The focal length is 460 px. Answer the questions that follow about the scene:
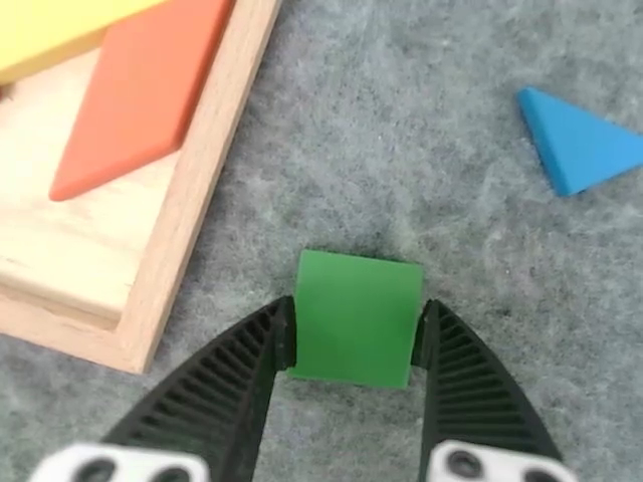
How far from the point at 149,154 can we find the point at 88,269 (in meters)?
0.038

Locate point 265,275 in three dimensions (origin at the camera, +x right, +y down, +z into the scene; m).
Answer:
(-0.015, 0.012, 0.138)

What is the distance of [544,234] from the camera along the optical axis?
0.470 feet

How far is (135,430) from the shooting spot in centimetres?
7.8

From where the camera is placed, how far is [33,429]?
13.3 cm

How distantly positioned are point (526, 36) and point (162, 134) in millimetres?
115

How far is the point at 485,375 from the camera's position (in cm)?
9.7

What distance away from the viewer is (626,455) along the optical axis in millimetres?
147

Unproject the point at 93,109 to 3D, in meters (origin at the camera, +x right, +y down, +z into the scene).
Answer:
(-0.061, -0.034, 0.126)

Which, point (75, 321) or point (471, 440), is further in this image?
point (75, 321)

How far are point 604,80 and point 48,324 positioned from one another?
18.2cm

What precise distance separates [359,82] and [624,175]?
0.090 metres

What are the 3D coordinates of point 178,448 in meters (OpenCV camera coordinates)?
(-0.023, 0.035, 0.076)

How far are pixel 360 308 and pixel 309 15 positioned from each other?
0.293 ft

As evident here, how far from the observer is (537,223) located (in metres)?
0.143

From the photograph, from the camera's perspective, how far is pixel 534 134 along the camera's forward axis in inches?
5.50

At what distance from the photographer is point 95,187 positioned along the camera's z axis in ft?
0.434

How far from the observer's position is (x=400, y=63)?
14.0 centimetres

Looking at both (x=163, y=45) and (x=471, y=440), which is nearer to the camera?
(x=471, y=440)

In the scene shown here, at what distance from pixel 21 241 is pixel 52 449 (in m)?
0.061
